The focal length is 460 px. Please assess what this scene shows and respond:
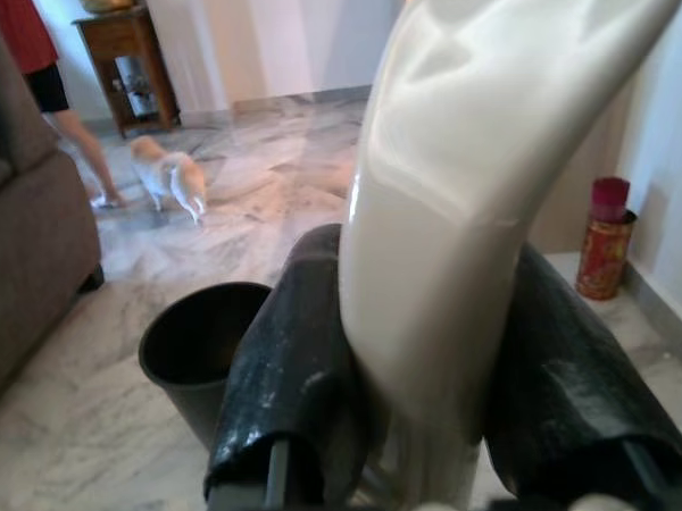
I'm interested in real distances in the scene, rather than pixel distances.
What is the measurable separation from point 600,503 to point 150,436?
1.125 m

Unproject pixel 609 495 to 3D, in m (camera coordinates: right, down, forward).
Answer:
(0.048, 0.043, 0.082)

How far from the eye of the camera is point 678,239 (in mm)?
989

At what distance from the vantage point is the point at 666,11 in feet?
0.217

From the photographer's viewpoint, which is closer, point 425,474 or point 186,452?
point 425,474

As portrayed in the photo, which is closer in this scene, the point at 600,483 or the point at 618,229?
the point at 600,483

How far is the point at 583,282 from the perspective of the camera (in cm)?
119.1

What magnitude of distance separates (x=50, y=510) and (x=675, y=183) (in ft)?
4.768

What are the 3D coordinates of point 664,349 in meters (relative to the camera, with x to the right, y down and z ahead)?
(0.736, 0.213, 1.036)

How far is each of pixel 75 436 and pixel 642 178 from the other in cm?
146.0

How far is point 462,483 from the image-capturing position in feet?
0.251

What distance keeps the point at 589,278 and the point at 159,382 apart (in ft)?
3.390

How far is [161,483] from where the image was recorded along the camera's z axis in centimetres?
94.4

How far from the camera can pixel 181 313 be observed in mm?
979

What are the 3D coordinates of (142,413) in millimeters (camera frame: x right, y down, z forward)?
(-463, 370, 1089)

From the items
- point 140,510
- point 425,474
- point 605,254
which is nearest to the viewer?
point 425,474

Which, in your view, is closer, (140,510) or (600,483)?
(600,483)

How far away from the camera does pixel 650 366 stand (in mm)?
1004

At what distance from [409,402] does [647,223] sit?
4.147 ft

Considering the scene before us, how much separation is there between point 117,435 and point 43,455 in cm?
15.6

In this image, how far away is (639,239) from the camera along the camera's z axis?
1.132 m

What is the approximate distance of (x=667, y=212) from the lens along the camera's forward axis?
1011mm

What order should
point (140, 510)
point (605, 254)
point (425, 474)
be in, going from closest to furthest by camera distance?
point (425, 474) < point (140, 510) < point (605, 254)
